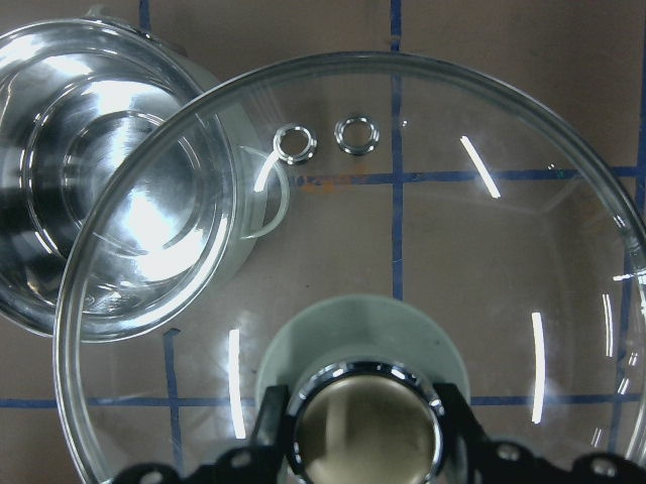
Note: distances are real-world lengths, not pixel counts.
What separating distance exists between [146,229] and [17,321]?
0.400 feet

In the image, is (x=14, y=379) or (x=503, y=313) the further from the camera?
(x=14, y=379)

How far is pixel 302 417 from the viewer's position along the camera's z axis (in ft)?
0.423

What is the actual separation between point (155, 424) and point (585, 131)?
523 millimetres

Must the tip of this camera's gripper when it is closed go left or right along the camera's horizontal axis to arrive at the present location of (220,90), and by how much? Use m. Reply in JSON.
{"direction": "left", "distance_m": 0.055}

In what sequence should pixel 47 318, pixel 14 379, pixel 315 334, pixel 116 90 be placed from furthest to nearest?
pixel 14 379 > pixel 116 90 > pixel 47 318 > pixel 315 334

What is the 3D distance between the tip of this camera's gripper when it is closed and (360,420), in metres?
0.033

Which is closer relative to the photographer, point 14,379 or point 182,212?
point 182,212

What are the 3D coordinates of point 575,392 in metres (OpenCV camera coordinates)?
(0.266, 0.166, 0.501)

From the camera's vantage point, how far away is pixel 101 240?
191 mm

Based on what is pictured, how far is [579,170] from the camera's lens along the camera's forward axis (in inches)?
7.39

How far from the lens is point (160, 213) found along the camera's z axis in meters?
0.420

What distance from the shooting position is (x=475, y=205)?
442 millimetres

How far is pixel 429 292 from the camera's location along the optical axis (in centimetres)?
47.2

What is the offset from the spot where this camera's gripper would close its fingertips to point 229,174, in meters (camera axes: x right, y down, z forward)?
(-0.080, -0.104, 0.164)

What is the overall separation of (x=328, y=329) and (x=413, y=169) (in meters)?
0.317

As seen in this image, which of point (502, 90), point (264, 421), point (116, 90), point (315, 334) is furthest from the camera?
point (116, 90)

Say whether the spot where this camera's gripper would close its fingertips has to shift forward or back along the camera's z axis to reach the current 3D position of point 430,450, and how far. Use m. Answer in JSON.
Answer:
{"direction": "back", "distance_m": 0.033}

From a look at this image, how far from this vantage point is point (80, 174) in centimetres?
44.4

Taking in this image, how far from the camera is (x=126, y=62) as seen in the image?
1.169 ft

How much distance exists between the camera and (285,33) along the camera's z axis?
448 mm

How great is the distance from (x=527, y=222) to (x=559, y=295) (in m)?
0.088

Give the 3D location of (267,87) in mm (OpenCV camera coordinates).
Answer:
(-26, -63, 195)

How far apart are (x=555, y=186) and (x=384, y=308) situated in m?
0.314

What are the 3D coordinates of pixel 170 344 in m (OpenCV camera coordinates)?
(-0.178, 0.118, 0.523)

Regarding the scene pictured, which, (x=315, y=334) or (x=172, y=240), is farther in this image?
(x=172, y=240)

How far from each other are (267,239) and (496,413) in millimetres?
303
